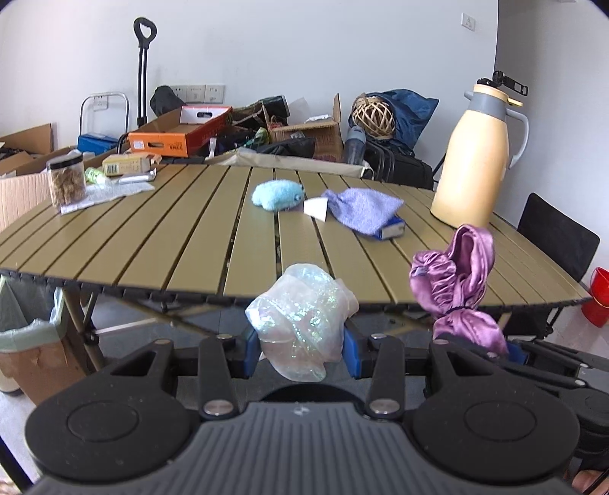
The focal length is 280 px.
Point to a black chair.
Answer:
(556,236)

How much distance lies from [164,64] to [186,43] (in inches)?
5.40

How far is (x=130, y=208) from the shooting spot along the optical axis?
16.63 inches

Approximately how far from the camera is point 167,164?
68.9 centimetres

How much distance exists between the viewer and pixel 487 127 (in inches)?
16.92

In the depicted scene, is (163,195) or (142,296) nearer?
(142,296)

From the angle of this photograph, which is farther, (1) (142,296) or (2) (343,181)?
(2) (343,181)

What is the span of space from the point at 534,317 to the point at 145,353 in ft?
3.00

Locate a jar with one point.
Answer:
[66,181]

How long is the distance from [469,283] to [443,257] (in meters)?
0.03

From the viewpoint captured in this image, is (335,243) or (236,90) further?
(236,90)

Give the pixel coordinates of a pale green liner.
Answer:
[23, 335]

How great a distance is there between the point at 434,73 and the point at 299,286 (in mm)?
1466

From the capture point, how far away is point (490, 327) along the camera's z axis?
153 millimetres

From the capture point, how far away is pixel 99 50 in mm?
824

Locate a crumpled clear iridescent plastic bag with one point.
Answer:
[301,322]

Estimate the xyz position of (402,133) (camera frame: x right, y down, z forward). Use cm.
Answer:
(41.2, -50.2, 105.4)

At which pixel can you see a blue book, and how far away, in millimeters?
[391, 229], 426 millimeters

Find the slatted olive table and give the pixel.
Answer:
(190,236)

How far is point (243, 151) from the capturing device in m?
0.76

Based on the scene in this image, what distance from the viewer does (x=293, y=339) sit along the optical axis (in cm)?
12.3

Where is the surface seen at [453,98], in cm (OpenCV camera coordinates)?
(77.1, -80.1, 115.4)

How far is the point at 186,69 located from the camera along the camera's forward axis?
0.99 m
